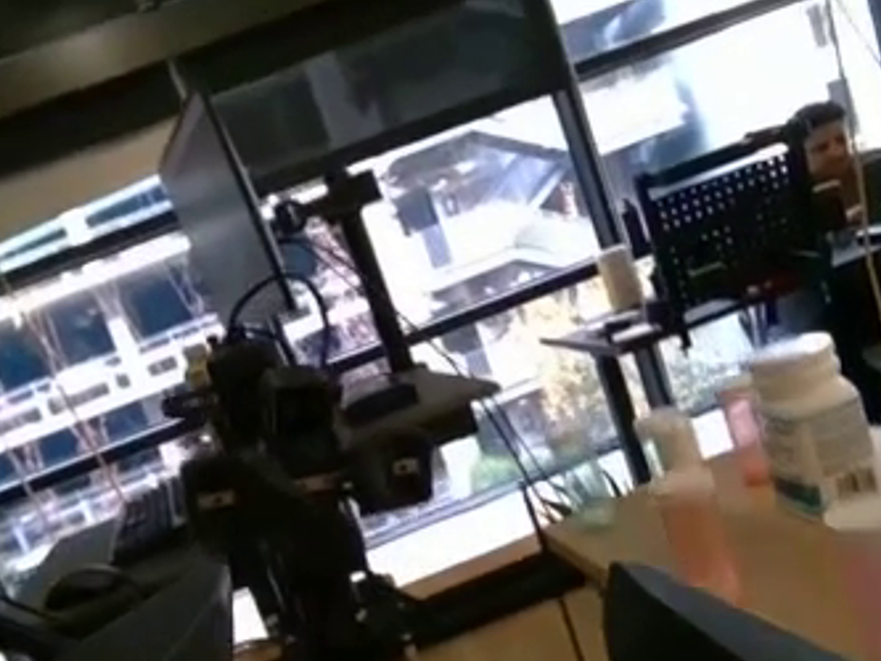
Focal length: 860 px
Query: Relative to my fingertips, how far to the side is the white bottle seen at (818, 445)? Answer in cm. Answer in JSON. Use signs: + is right.
Result: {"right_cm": 20.7}
Query: How far away along the pointing direction is the white bottle seen at (818, 445) from the gripper fingertips? Answer in cm. Answer in JSON.
Result: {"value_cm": 27.8}
